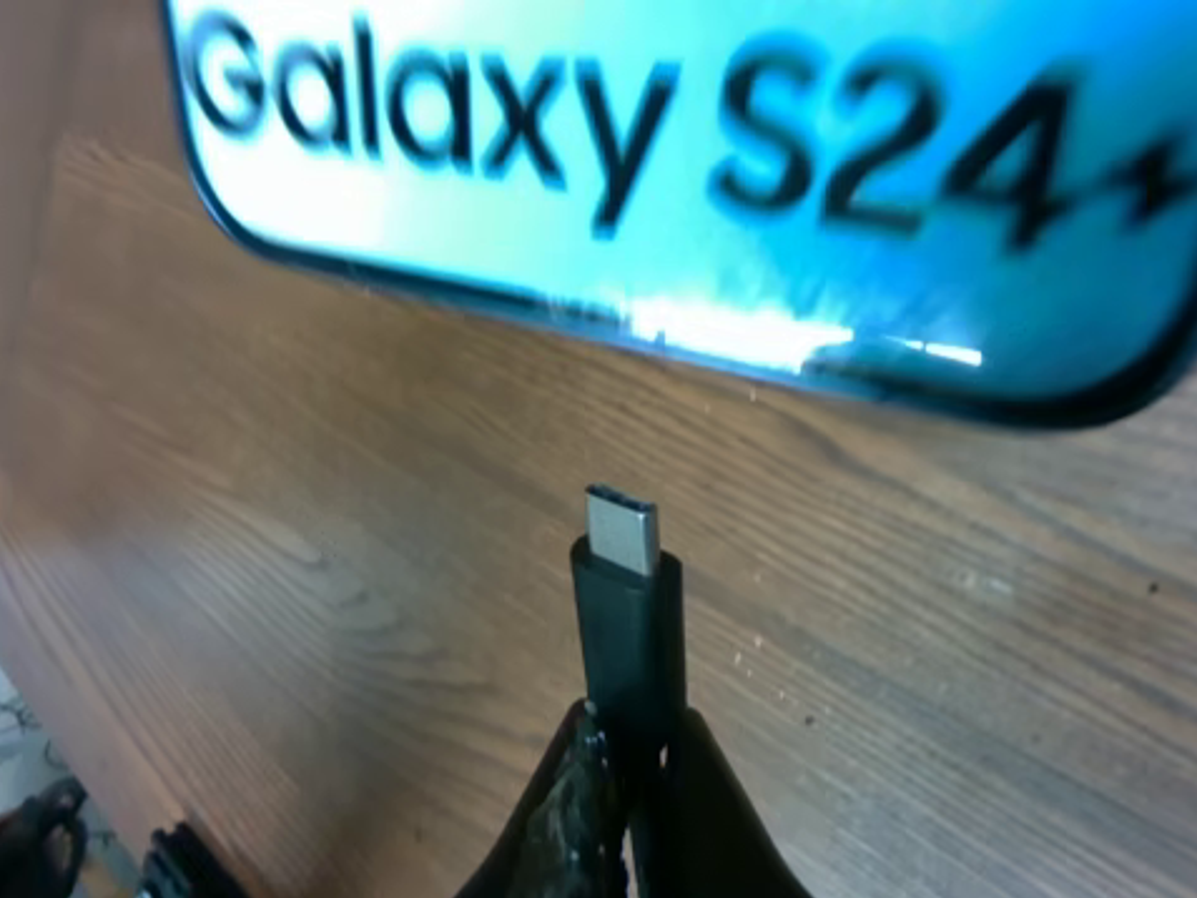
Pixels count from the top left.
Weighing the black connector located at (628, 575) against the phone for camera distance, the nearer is the phone.
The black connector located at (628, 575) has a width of 1.1 cm.
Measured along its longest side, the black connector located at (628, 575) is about 2.8 cm.
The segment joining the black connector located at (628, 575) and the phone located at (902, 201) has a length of 5.3 cm.
